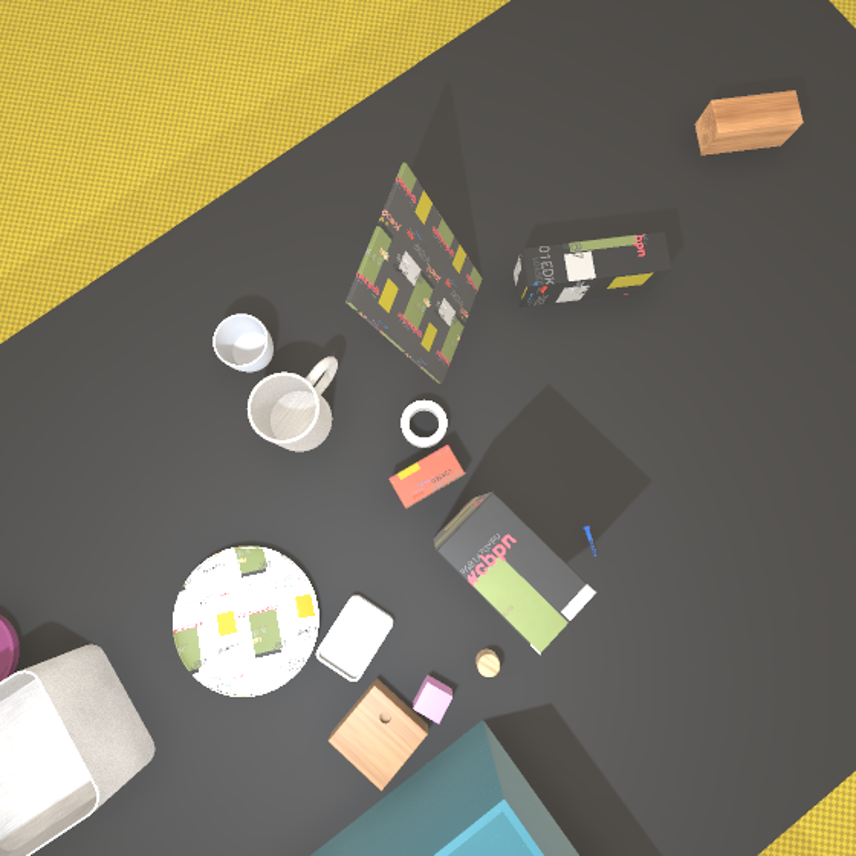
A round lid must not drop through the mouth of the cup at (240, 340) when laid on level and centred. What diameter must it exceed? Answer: 5.1 cm
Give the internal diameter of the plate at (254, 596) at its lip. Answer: 14.4 cm
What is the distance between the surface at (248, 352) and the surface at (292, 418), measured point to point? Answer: 8.6 cm
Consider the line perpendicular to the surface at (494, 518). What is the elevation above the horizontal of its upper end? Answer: 90 deg
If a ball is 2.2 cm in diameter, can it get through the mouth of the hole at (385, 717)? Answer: no
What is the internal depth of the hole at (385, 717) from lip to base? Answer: 0.7 cm
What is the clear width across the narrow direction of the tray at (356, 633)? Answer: 4.5 cm
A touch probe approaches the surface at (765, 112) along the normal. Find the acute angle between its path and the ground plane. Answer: 90 deg
